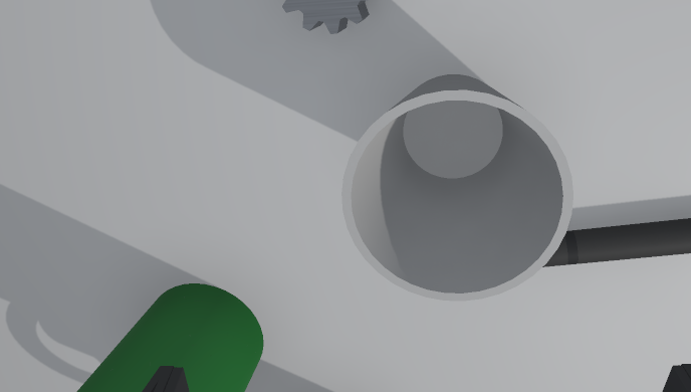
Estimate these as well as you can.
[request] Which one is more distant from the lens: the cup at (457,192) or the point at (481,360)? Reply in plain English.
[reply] The point at (481,360), by depth.
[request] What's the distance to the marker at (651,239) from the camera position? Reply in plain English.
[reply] The camera is 9 in from the marker at (651,239).
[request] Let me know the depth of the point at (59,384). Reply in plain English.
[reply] I'd estimate 14 in.
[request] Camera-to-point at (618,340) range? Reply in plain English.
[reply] Roughly 11 in from the viewpoint.
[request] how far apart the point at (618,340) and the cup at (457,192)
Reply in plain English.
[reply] Best guess: 5 in.
